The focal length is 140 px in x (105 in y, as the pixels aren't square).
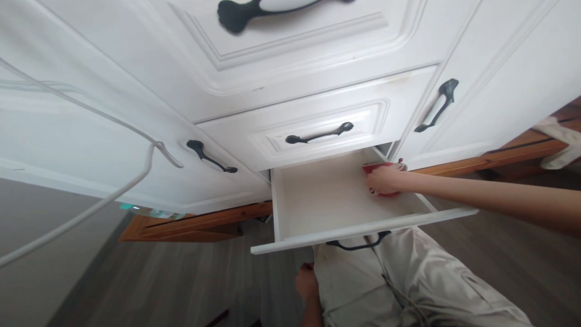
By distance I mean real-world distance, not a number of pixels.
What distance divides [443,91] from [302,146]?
0.278m

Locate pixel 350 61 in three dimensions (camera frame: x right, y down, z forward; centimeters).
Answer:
(7.7, -17.5, 17.1)

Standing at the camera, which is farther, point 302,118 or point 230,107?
point 302,118

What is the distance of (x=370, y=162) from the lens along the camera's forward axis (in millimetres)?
464

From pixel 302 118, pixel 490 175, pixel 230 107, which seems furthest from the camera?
pixel 490 175

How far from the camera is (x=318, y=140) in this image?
0.893 feet

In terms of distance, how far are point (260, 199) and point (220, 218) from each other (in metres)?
0.238

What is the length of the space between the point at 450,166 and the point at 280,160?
682 mm

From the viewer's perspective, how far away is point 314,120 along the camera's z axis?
0.261 meters

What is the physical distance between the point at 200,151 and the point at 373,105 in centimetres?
33.8

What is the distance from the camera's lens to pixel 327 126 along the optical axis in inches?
10.72

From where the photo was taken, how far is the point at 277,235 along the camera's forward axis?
34.8 cm

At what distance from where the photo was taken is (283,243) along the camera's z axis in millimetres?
263

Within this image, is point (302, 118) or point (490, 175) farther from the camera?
point (490, 175)

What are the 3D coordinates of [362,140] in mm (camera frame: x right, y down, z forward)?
(176, -75, 329)

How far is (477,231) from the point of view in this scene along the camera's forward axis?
687 millimetres

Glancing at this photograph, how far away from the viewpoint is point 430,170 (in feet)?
1.711

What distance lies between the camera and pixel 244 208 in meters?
0.663

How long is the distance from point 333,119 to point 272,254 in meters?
1.072

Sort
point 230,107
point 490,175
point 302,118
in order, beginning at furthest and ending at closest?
point 490,175 > point 302,118 > point 230,107

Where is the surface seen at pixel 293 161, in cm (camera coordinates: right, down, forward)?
(1.1, -0.7, 39.3)

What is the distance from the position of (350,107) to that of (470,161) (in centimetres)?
69.2
